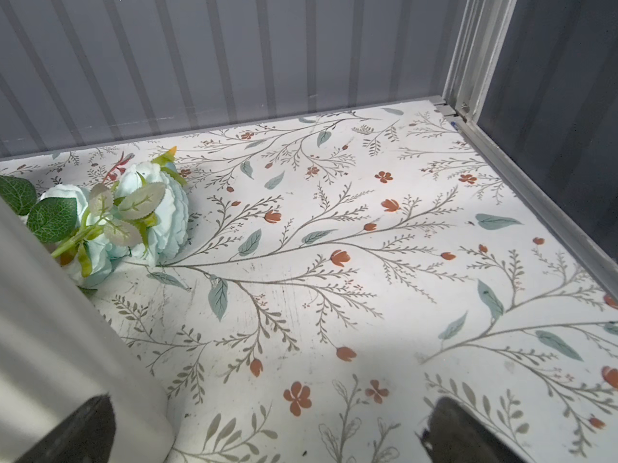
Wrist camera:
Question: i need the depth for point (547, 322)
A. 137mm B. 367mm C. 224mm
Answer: C

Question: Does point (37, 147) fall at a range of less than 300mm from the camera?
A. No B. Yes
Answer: A

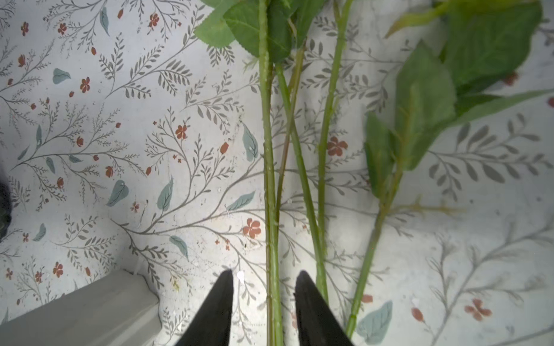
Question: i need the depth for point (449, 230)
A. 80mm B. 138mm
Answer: B

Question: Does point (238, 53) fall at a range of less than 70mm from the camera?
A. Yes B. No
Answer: B

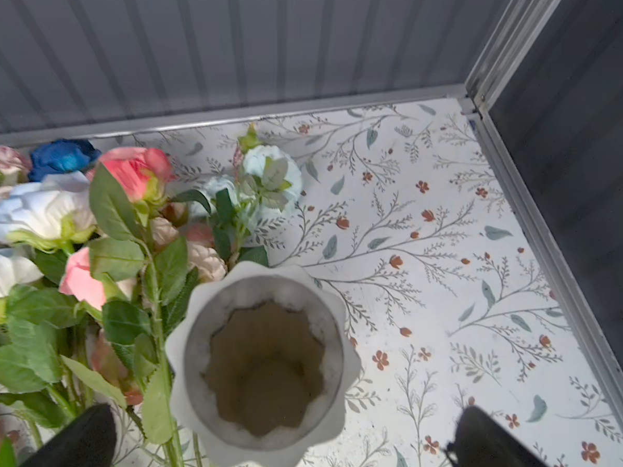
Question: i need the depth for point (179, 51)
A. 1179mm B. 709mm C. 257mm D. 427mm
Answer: D

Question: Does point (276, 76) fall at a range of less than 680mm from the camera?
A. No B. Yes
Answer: B

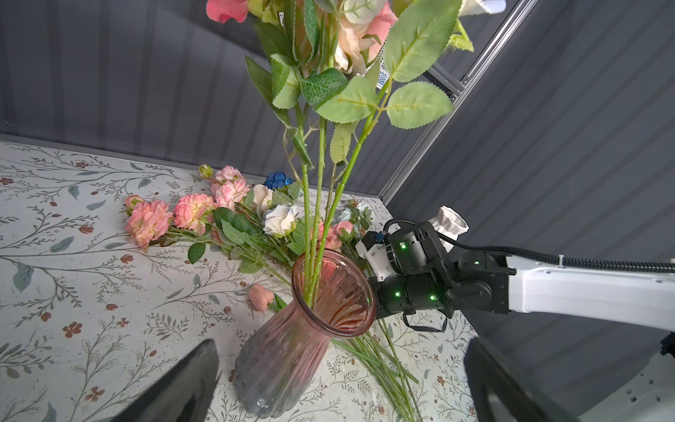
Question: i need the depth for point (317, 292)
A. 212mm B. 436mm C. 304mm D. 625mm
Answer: C

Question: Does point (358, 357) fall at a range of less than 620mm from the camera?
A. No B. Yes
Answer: B

